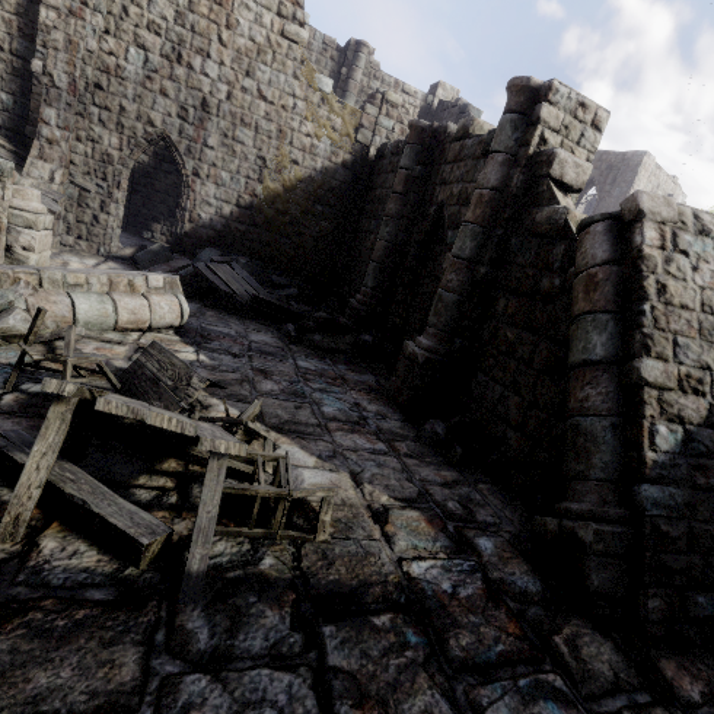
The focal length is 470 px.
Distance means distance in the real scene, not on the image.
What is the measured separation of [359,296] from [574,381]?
841 centimetres

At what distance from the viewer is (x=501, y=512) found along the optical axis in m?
5.76

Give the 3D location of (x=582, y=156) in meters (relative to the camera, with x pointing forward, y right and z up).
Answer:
(7.89, 3.88, 3.40)

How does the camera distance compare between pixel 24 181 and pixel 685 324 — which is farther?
pixel 24 181

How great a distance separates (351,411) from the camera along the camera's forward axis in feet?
26.4

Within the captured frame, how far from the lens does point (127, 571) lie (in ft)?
11.0

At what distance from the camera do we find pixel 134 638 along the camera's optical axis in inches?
112

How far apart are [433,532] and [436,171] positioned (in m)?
9.30

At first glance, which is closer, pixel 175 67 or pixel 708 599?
pixel 708 599

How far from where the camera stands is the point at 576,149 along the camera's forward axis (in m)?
7.83

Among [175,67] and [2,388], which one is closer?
[2,388]

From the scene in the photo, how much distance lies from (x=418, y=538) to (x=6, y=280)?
7131 mm

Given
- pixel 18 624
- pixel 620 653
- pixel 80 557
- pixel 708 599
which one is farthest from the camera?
pixel 708 599

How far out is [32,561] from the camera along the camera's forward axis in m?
3.25

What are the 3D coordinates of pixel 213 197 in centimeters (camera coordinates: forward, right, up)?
(1618, -457, 514)

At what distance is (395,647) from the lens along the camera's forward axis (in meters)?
3.21

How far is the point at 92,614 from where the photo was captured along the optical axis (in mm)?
2952

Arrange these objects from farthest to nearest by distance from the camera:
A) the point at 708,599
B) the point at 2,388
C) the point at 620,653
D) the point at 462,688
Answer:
the point at 2,388, the point at 708,599, the point at 620,653, the point at 462,688

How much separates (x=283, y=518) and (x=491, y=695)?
2.09m

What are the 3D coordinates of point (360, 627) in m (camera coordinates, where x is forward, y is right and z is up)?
(3.33, 0.04, -2.01)

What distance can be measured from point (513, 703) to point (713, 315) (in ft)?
15.1

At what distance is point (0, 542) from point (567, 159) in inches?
326

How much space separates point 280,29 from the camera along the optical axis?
15.4 m
